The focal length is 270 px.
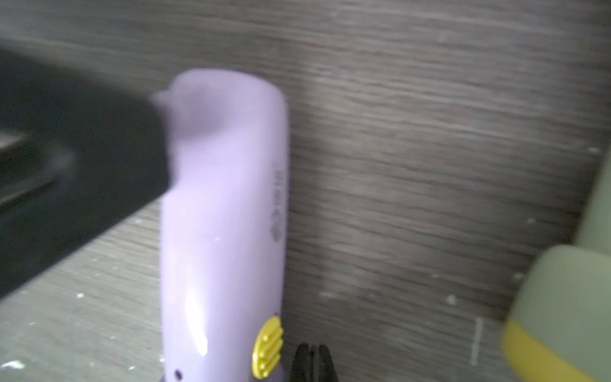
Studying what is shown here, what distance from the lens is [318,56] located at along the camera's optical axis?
0.311 feet

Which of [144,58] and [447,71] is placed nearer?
[447,71]

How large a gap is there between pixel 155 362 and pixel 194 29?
0.436ft

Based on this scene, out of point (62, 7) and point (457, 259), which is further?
point (62, 7)

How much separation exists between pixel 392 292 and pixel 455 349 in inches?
1.08

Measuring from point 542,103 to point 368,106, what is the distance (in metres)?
0.051

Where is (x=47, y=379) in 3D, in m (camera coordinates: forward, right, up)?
(0.143, -0.134, -0.092)

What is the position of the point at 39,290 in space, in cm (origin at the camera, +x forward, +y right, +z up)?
(14.0, -13.3, -4.7)

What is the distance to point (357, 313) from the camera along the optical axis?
0.318ft

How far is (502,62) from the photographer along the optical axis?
0.080m

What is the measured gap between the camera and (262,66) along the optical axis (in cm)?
10.0

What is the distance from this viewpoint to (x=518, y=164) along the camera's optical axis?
80 millimetres

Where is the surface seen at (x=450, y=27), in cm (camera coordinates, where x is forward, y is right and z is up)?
(8.3, 4.5, 4.7)

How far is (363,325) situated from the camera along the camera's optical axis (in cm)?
9.7

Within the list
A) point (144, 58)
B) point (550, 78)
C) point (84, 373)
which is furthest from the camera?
point (84, 373)

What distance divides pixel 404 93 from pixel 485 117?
0.026 meters

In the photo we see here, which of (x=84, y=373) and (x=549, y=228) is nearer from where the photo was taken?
(x=549, y=228)

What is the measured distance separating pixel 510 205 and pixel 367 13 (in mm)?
73

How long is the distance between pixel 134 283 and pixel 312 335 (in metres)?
0.083

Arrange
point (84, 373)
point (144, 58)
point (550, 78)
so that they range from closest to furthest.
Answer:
point (550, 78) → point (144, 58) → point (84, 373)

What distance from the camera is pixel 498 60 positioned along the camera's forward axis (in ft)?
0.264

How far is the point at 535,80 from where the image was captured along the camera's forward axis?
7.8 centimetres

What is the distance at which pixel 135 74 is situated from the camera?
115mm
